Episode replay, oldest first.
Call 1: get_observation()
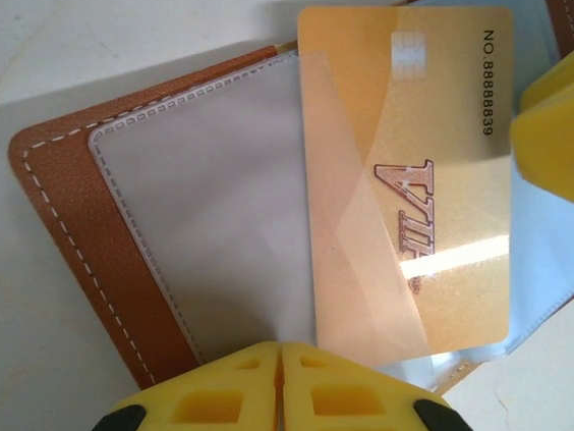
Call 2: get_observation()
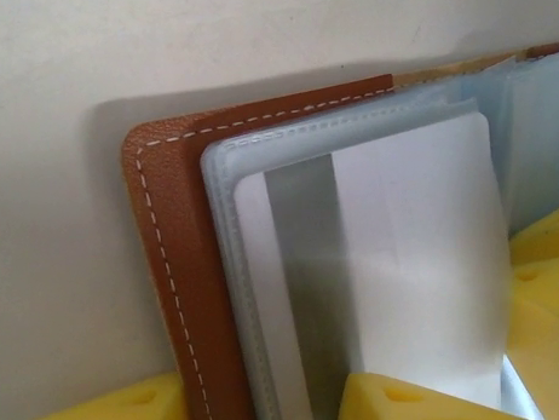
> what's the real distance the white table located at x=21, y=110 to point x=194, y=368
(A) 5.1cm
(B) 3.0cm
(A)
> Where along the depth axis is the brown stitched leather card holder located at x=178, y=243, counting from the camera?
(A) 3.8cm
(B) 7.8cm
(B)
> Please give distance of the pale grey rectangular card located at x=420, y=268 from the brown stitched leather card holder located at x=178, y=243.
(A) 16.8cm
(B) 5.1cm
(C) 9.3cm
(B)
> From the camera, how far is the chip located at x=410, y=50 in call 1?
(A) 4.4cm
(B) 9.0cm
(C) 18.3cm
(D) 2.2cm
(B)
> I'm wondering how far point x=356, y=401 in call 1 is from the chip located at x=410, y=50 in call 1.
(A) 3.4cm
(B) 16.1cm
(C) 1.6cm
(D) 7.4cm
(D)
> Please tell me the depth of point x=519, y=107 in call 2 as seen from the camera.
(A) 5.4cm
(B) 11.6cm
(B)
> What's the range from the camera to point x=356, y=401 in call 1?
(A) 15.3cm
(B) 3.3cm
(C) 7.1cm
(C)
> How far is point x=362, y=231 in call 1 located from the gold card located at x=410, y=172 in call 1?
1.8cm
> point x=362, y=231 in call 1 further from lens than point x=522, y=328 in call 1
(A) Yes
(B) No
(B)
